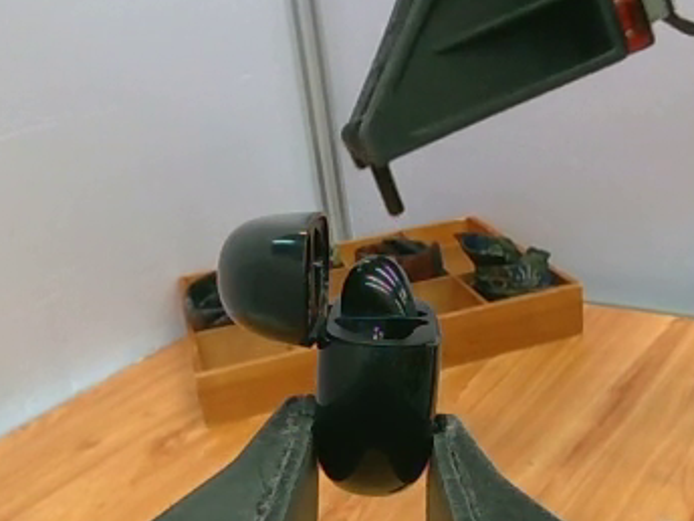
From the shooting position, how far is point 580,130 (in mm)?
819

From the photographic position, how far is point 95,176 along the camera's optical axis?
777 millimetres

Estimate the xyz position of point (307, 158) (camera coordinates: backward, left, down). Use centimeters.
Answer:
(-101.6, 4.9, -12.7)

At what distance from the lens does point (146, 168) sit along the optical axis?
2.696 feet

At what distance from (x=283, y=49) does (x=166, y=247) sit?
11.25 inches

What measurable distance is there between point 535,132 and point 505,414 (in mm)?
366

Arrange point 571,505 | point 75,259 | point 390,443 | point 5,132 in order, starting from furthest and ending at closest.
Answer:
point 75,259, point 5,132, point 571,505, point 390,443

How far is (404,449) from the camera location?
0.373 ft

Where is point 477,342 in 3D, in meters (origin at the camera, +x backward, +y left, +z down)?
(-0.687, -0.115, 0.072)

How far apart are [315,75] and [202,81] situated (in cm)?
16.9

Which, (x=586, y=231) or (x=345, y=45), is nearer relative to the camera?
(x=586, y=231)

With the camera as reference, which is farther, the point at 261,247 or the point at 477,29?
the point at 477,29

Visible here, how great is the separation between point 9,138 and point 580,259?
584mm

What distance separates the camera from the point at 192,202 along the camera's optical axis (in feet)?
2.872

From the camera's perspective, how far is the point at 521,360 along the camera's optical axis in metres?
0.680

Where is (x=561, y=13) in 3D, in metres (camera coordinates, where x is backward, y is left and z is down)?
(-0.237, -0.064, -0.073)

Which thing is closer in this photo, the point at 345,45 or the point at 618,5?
the point at 618,5

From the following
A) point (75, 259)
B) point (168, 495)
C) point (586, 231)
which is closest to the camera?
point (168, 495)

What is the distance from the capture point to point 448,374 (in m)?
0.674

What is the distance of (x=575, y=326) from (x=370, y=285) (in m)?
0.619

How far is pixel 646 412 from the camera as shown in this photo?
1.882ft

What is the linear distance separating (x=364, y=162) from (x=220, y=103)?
681 mm

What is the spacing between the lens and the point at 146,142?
0.819 m
